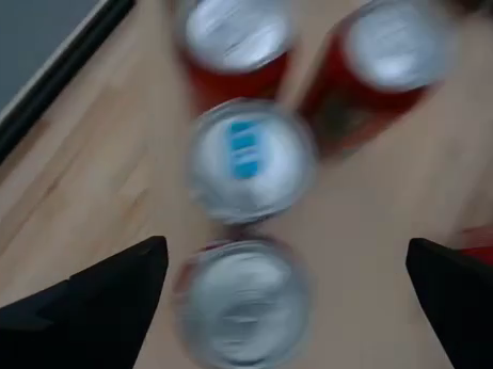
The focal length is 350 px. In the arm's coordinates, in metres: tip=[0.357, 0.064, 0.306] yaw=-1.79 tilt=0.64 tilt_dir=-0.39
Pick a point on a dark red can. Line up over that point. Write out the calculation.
Dark red can: pixel (240, 307)
Where the gripper would land: (272, 265)
Error right in the picture ≈ -0.014 m
Error up in the picture ≈ -0.017 m
Picture right, in the arm's axes = (cos(yaw), sin(yaw)) = (cos(-1.79), sin(-1.79)) = (-0.217, -0.976)
Picture up, in the arm's axes = (-sin(yaw), cos(yaw)) = (0.976, -0.217)
Move = error right * picture right + error up * picture up = -0.014 * (-0.217, -0.976) + (-0.017) * (0.976, -0.217) = (-0.014, 0.017) m
Target = tip + move = (0.357, 0.064) + (-0.014, 0.017) = (0.343, 0.081) m
Length of the move = sqrt((-0.014)^2 + 0.017^2) = 0.022 m
Lined up already (within 0.02 m)? 0.022 >= 0.02, so no
